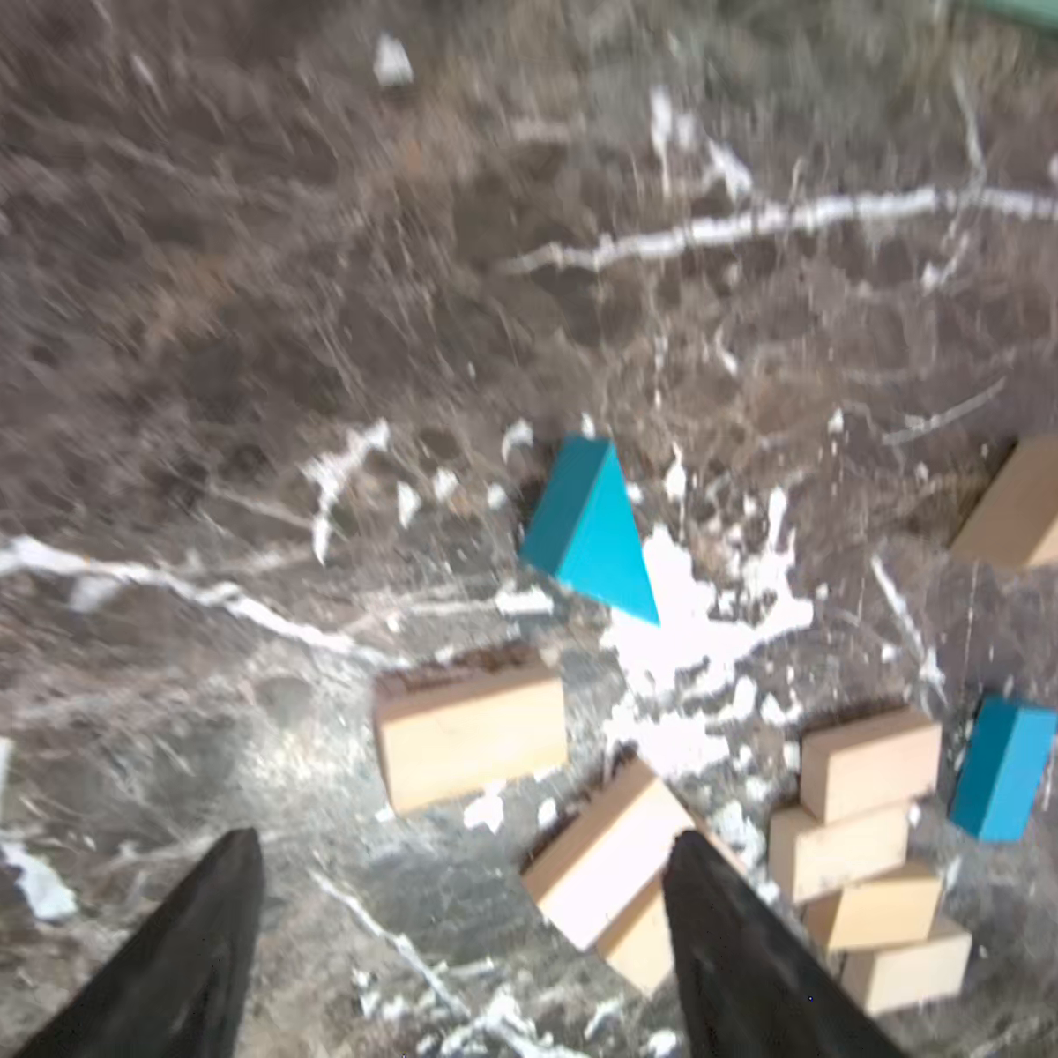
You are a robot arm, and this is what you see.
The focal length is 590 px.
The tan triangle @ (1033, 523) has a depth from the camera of 227 mm.
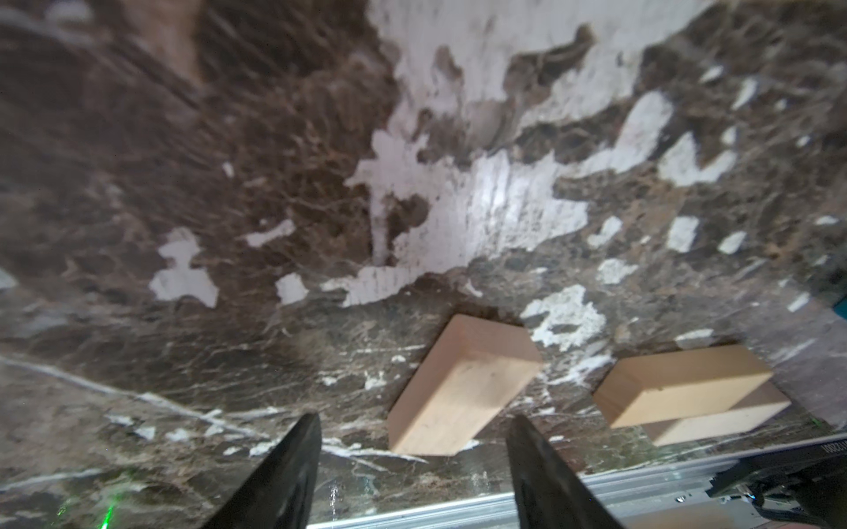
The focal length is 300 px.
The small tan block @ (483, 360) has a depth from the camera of 83 mm.
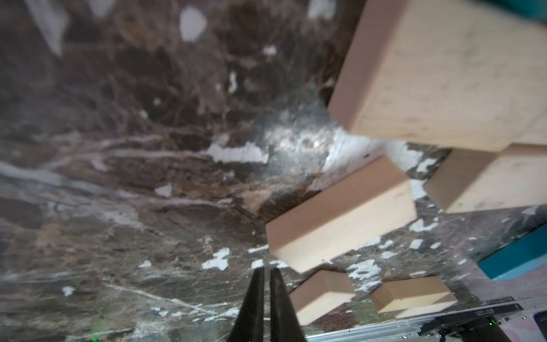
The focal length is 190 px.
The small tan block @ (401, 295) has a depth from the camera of 163 mm.
